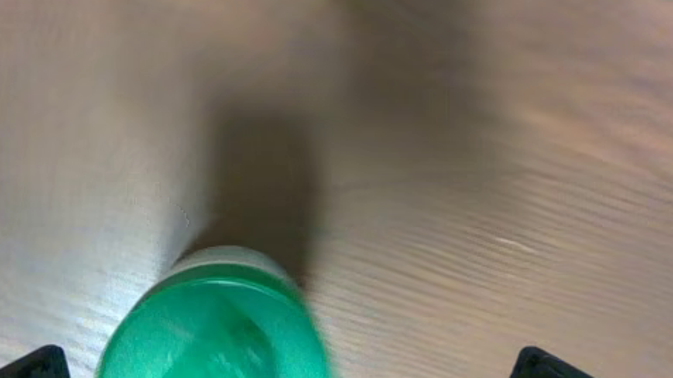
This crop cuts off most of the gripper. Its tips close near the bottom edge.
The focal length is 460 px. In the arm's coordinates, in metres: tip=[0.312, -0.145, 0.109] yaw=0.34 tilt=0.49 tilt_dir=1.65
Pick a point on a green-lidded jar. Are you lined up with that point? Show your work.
Green-lidded jar: pixel (216, 373)
Spot straight below the gripper: (268, 331)
Error right in the picture ≈ -0.014 m
Error up in the picture ≈ -0.011 m
Picture right, in the arm's axes = (cos(yaw), sin(yaw)) = (cos(0.34), sin(0.34)) = (0.943, 0.333)
Picture up, in the arm's axes = (-sin(yaw), cos(yaw)) = (-0.333, 0.943)
Move = error right * picture right + error up * picture up = -0.014 * (0.943, 0.333) + (-0.011) * (-0.333, 0.943) = (-0.010, -0.015) m
Target = tip + move = (0.312, -0.145) + (-0.010, -0.015) = (0.302, -0.160) m
Distance to move = sqrt((-0.010)^2 + (-0.015)^2) = 0.018 m
Lined up (within 0.02 m)? 0.018 < 0.02, so yes
